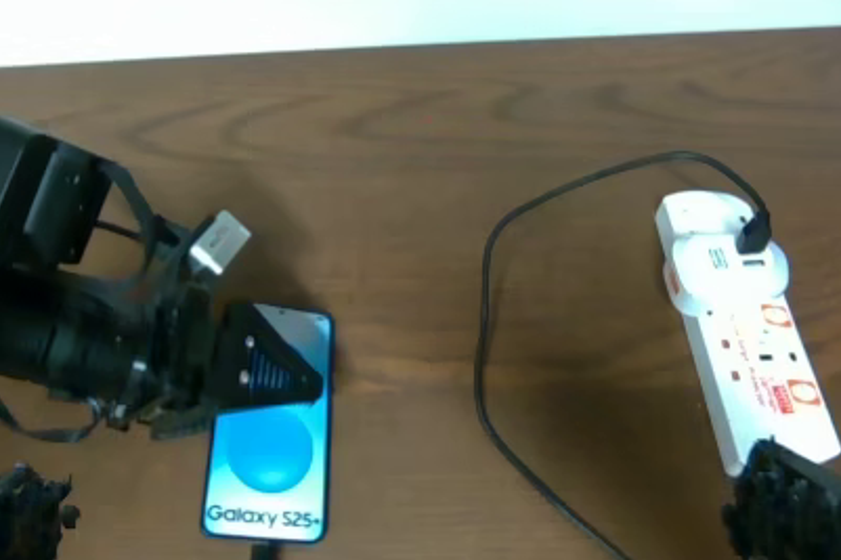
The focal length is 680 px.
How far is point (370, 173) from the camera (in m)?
0.575
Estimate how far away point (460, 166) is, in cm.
56.9
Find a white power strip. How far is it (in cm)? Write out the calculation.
Pixel: (751, 361)
Endpoints: (690, 345), (790, 315)
Span in the image = √((790 − 690)² + (345 − 315)²) = 104 px
Actual span ≈ 6.8 cm
Distance = focal length × actual span / span in the image = 680 × 6.8 / 104 = 44.5 cm
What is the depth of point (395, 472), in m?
0.439
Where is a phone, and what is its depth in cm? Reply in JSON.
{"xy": [267, 475], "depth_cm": 43.4}
